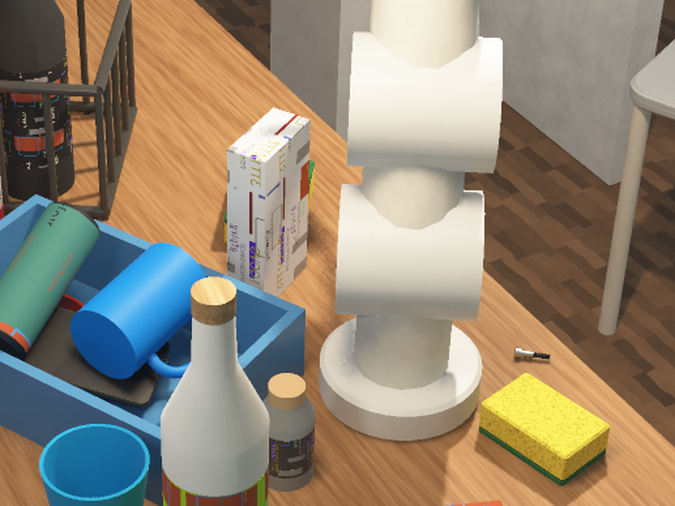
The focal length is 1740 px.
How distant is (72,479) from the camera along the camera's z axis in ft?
4.426

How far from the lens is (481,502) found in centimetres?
139.7

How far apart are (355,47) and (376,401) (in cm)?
30.6

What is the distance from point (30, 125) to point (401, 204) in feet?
1.526

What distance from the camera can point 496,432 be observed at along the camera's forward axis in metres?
1.465

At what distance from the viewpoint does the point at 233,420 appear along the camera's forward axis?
1.178 meters

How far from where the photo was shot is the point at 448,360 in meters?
1.491

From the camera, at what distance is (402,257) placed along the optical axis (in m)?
1.382

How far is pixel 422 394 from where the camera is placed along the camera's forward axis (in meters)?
1.467

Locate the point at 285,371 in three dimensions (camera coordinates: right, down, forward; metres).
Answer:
(-0.045, 0.102, 1.497)

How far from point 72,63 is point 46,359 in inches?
22.14

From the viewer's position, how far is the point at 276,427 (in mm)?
1380

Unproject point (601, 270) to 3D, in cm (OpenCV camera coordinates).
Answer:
(44.4, 3.0, 294.7)
